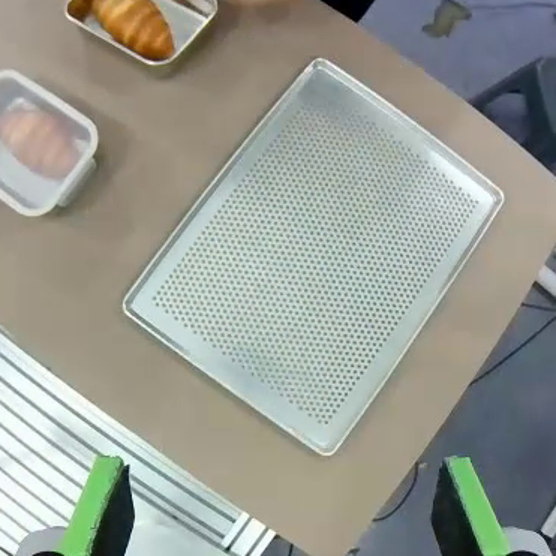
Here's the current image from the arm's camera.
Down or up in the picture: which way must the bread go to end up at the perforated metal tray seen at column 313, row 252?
Down.
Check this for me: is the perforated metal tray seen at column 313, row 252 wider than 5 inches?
Yes.
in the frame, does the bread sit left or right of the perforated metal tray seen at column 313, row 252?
Left.
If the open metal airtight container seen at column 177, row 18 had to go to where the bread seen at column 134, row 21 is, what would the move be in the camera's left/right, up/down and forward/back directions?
Left 1.8 inches, down 1.1 inches and back 1.9 inches.
